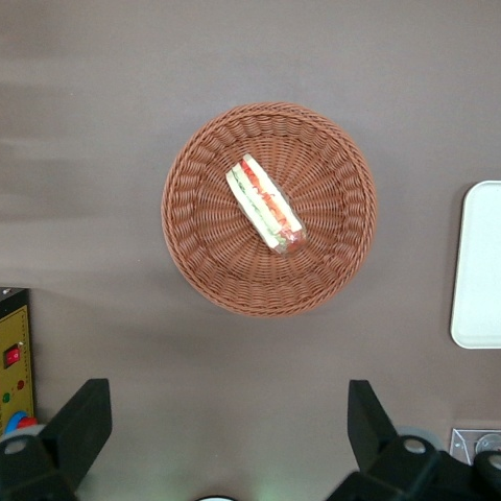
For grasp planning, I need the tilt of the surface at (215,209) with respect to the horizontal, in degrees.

2°

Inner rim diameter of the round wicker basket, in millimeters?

276 mm

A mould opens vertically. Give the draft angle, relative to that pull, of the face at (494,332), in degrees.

90°

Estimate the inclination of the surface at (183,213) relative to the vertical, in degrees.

32°

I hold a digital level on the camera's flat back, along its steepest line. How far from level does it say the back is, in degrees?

10°

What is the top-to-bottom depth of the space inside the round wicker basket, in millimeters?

47 mm

